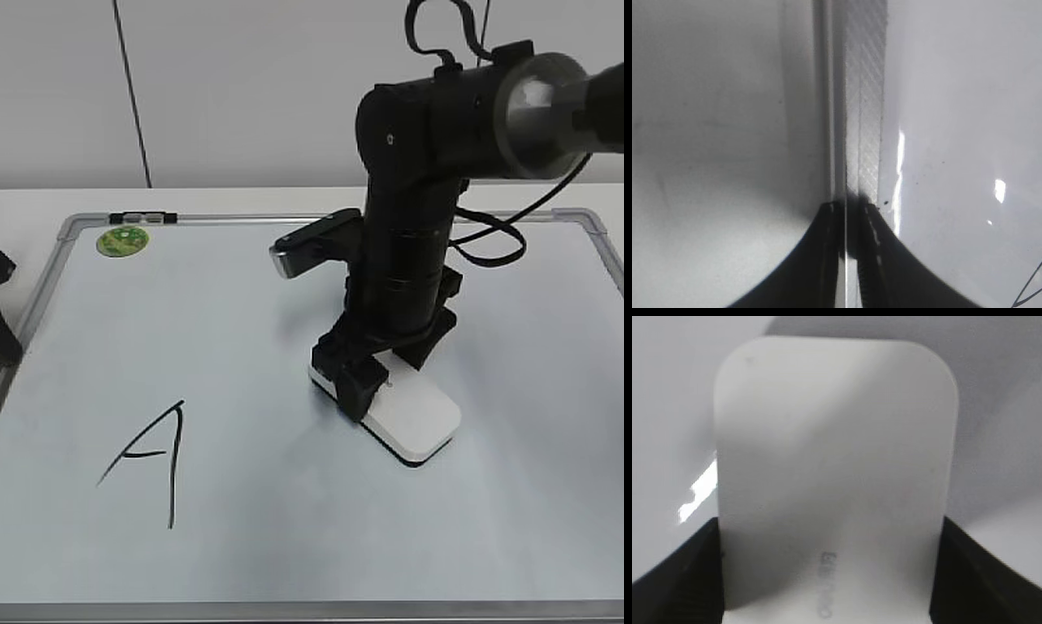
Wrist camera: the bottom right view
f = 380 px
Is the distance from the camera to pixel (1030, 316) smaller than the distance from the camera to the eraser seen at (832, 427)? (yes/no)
No
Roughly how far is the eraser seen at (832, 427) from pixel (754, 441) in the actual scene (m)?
roughly 0.020m
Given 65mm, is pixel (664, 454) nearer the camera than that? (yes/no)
No
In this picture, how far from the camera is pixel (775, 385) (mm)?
I'd say 94mm.
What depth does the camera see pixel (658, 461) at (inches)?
Maybe 5.8in.
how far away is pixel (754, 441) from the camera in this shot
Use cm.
It's about 9.7cm away.
